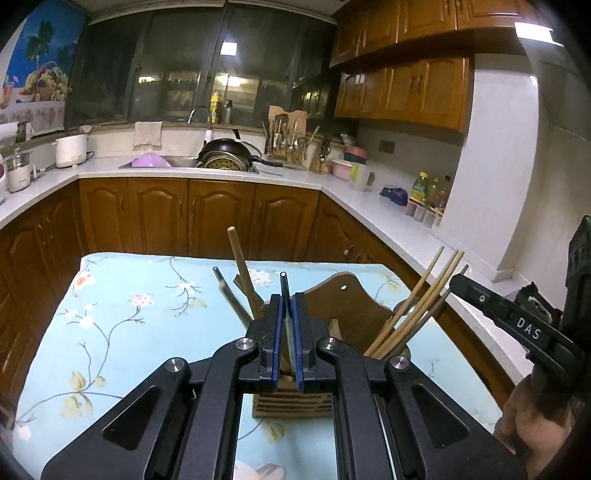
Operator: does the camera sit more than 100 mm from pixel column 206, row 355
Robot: Yes.
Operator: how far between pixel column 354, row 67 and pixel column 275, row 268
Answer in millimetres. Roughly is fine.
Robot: About 1584 mm.
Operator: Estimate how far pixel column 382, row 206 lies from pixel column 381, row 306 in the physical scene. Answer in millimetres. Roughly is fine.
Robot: About 969 mm.
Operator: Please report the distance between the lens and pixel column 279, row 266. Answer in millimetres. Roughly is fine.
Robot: About 517 mm.
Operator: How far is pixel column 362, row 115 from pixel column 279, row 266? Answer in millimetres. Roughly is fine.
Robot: About 1263 mm.
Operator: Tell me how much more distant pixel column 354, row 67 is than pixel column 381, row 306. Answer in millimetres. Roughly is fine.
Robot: About 1000 mm.
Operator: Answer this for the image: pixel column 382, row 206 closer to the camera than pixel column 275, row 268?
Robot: No.
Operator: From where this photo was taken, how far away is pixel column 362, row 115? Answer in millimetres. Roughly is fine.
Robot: About 1256 mm.
